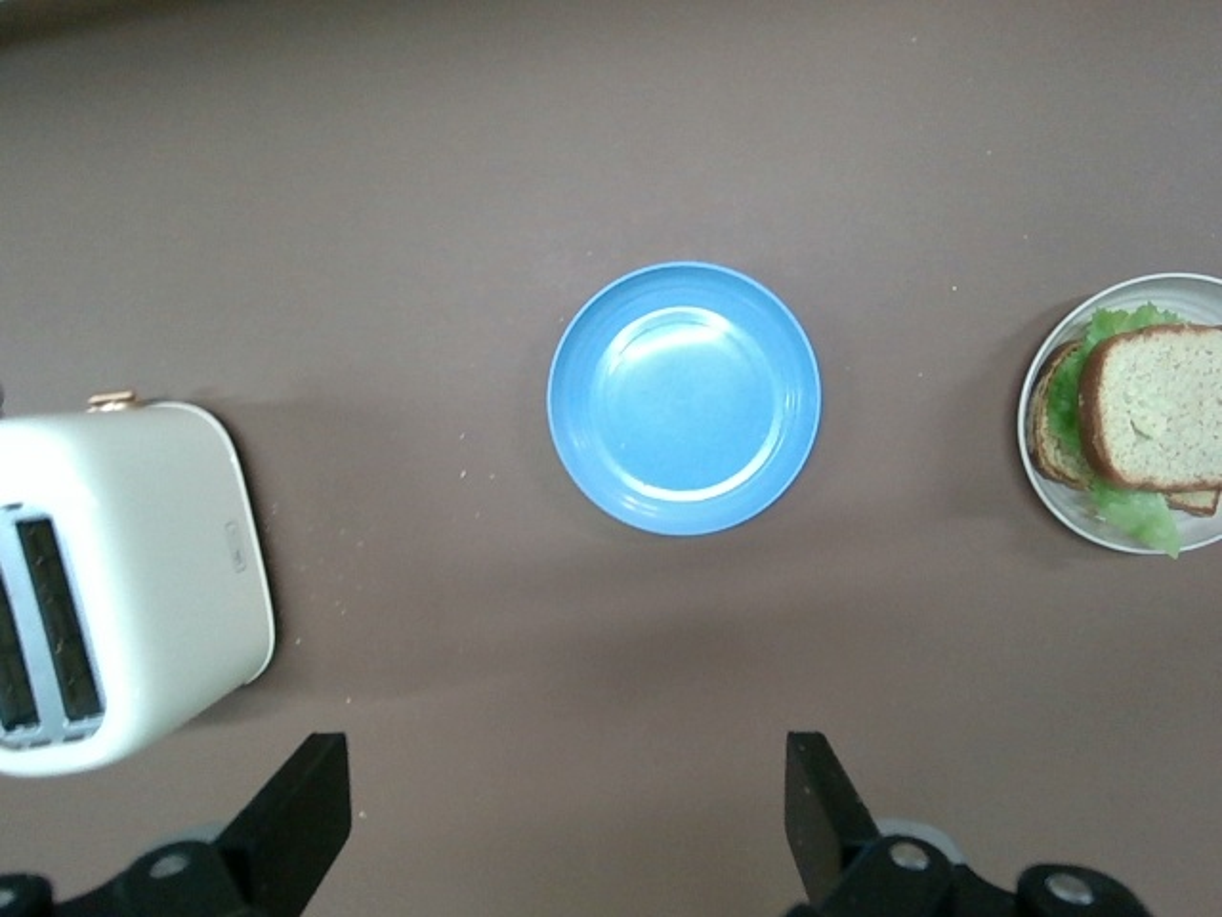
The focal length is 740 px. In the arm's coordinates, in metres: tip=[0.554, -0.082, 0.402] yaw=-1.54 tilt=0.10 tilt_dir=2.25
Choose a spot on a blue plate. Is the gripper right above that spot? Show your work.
Blue plate: at (684, 392)
Going straight down, the gripper lands at: (644, 470)
Error right in the picture ≈ 0.031 m
Error up in the picture ≈ 0.058 m
Picture right, in the arm's axes = (cos(yaw), sin(yaw)) = (cos(-1.54), sin(-1.54)) = (0.031, -1.000)
Picture up, in the arm's axes = (-sin(yaw), cos(yaw)) = (1.000, 0.031)
Move = error right · picture right + error up · picture up = 0.031 · (0.031, -1.000) + 0.058 · (1.000, 0.031) = (0.059, -0.029) m
New position = tip + move = (0.554, -0.082) + (0.059, -0.029) = (0.613, -0.111) m
Distance to move = √(0.059² + (-0.029)²) = 0.066 m
Lined up (within 0.02 m)? 0.066 ≥ 0.02, so no
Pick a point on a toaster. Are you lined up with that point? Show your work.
Toaster: at (134, 577)
Going straight down, the gripper lands at: (644, 470)
Error right in the picture ≈ -0.309 m
Error up in the picture ≈ -0.041 m
Picture right, in the arm's axes = (cos(yaw), sin(yaw)) = (cos(-1.54), sin(-1.54)) = (0.031, -1.000)
Picture up, in the arm's axes = (-sin(yaw), cos(yaw)) = (1.000, 0.031)
Move = error right · picture right + error up · picture up = -0.309 · (0.031, -1.000) + (-0.041) · (1.000, 0.031) = (-0.051, 0.308) m
New position = tip + move = (0.554, -0.082) + (-0.051, 0.308) = (0.503, 0.226) m
Distance to move = √((-0.051)² + 0.308²) = 0.312 m
Lined up (within 0.02 m)? 0.312 ≥ 0.02, so no
